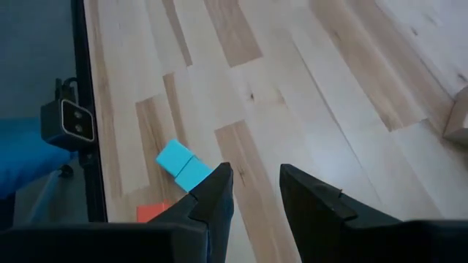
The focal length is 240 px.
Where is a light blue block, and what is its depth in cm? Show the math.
Location: (174, 156)
Edges: (164, 169), (183, 146)
Span in the image = sqrt((183 - 164)**2 + (169 - 146)**2) = 30 px
Real span ~ 3.0 cm
Distance = focal length * real span / span in the image = 240 * 3.0 / 30 = 24.0 cm
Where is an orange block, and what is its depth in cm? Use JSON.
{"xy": [148, 212], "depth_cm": 22.4}
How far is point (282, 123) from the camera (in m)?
0.27
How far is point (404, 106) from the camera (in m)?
0.26
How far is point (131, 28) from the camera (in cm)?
36.1
